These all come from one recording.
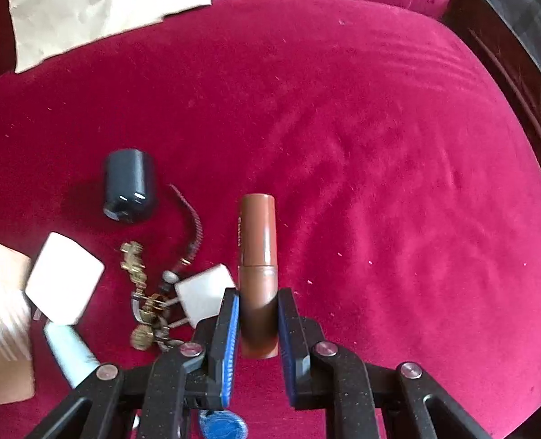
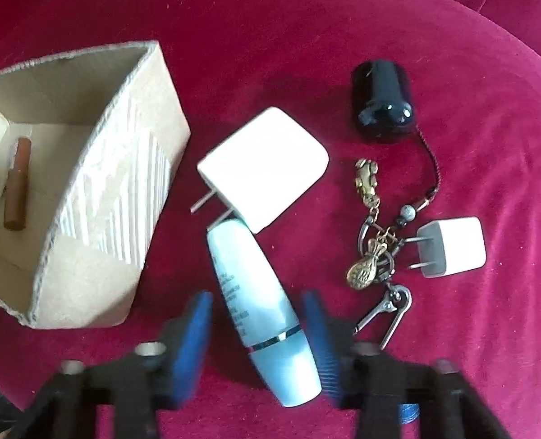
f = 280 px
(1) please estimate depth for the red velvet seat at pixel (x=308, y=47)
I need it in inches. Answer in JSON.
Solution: {"answer_in": 6.9}
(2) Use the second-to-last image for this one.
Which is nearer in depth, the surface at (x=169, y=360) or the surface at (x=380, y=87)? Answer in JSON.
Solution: {"answer": "surface at (x=169, y=360)"}
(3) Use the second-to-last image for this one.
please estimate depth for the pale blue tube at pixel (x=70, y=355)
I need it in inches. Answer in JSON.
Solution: {"answer_in": 4.9}
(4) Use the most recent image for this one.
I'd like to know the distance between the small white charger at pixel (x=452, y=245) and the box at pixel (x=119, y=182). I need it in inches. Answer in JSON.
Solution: {"answer_in": 5.8}
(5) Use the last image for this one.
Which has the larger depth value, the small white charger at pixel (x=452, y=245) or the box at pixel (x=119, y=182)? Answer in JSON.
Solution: {"answer": "small white charger"}
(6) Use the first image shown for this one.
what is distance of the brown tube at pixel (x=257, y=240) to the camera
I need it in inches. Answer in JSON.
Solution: {"answer_in": 4.5}
